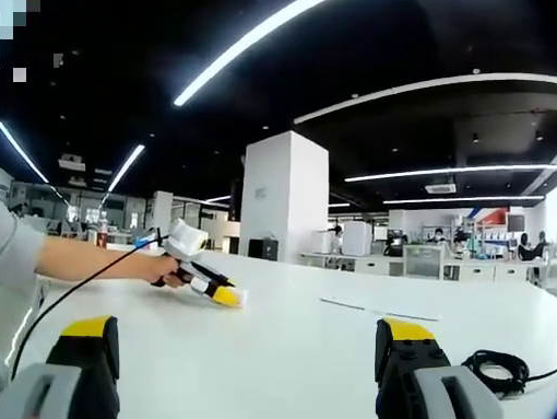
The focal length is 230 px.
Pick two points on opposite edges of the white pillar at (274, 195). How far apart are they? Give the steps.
True span ≈ 143.6 cm
Endpoints: (243, 194), (327, 198)
Apparent span = √((327 - 243)² + (198 - 194)²) = 84 px
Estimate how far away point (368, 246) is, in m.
2.524
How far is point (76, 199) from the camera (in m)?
5.056
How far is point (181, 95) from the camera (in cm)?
254.6
